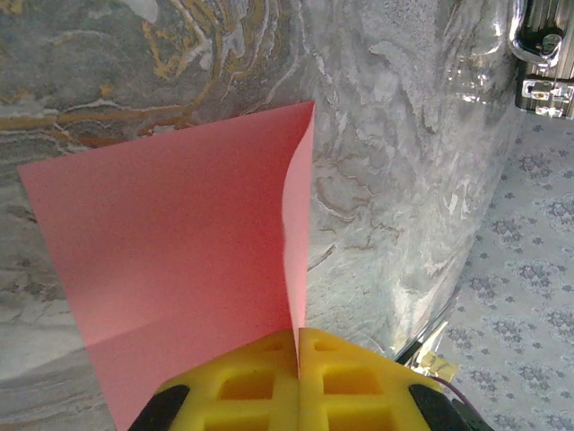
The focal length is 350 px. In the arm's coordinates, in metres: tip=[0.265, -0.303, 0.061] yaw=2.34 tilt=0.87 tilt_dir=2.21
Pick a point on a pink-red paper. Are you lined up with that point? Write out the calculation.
Pink-red paper: at (174, 231)
Spot straight below the gripper: (196, 278)
Gap right in the picture ≈ -0.004 m
Gap up in the picture ≈ 0.020 m
Picture right, in the arm's axes = (cos(yaw), sin(yaw)) = (cos(2.34), sin(2.34)) = (-0.696, 0.718)
Picture up, in the arm's axes = (-sin(yaw), cos(yaw)) = (-0.718, -0.696)
Move = gap right × picture right + gap up × picture up = -0.004 × (-0.696, 0.718) + 0.020 × (-0.718, -0.696) = (-0.012, -0.017) m
Target = tip + move = (0.265, -0.303) + (-0.012, -0.017) = (0.253, -0.320) m
Distance to move = √((-0.012)² + (-0.017)²) = 0.021 m
Lined up (within 0.02 m)? 0.021 ≥ 0.02, so no
